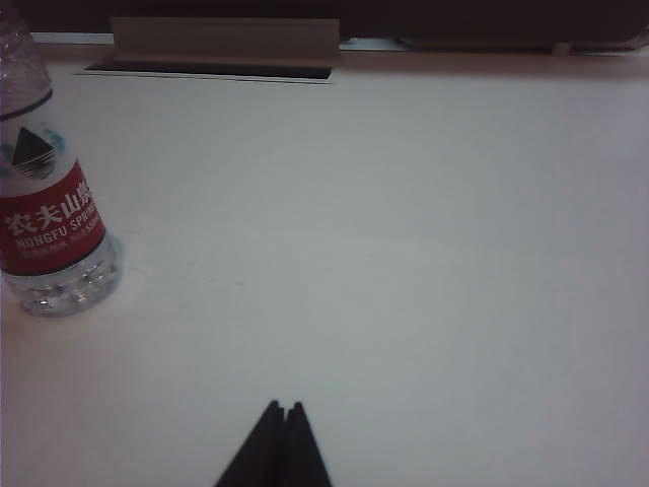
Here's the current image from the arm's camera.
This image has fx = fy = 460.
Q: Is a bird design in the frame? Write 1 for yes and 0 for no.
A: 0
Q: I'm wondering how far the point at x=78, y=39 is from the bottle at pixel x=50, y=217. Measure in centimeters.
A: roughly 73.9 centimetres
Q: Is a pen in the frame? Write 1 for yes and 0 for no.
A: 0
